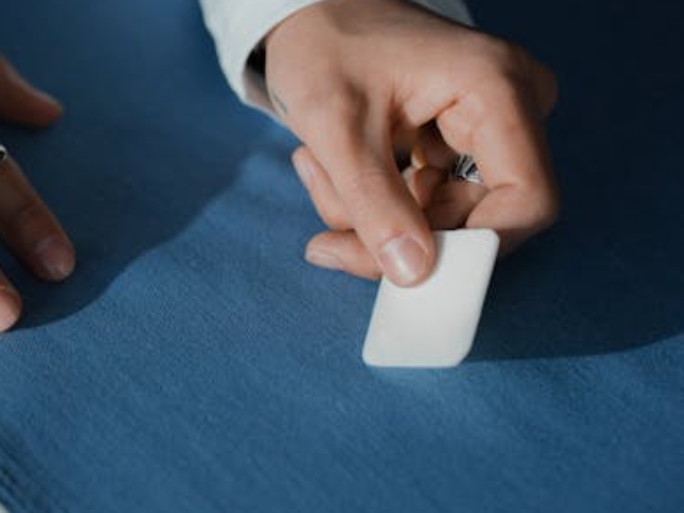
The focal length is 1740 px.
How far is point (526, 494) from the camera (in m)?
0.65
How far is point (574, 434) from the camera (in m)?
0.67
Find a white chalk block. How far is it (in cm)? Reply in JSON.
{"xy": [435, 306], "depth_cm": 67.5}
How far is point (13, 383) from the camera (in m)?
0.68
